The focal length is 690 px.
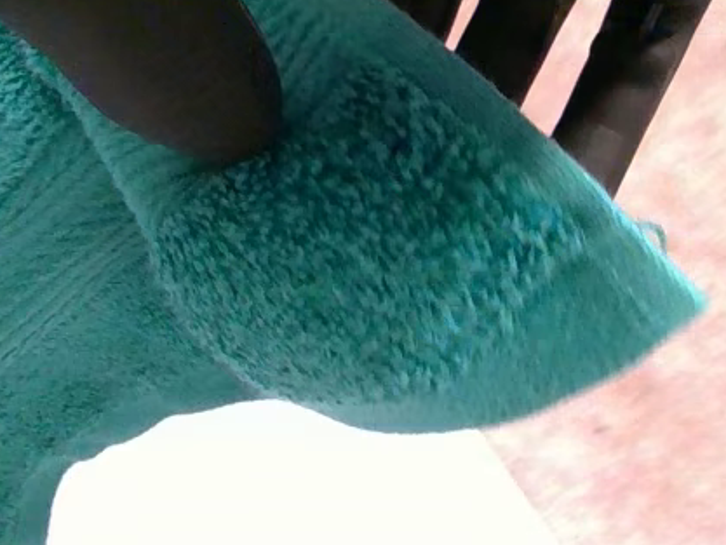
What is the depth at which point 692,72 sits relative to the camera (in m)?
0.58

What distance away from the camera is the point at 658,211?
0.61 m

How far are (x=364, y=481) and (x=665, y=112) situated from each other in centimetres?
40.2

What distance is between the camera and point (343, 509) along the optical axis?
18.99 inches

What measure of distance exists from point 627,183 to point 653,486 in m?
0.28

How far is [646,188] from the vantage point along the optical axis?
60.9 centimetres

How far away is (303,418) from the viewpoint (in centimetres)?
51.0

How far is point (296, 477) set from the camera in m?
0.47

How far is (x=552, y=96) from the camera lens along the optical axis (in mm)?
633

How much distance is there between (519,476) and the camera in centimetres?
69.9

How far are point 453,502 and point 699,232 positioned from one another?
314 millimetres

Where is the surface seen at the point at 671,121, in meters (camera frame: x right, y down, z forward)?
(0.269, -0.133, 0.593)

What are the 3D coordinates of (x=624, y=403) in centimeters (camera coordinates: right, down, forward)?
(24.1, 12.0, 64.5)

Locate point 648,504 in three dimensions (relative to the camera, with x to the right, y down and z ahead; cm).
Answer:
(26.3, 21.2, 64.8)

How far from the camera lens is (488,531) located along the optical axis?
610 mm
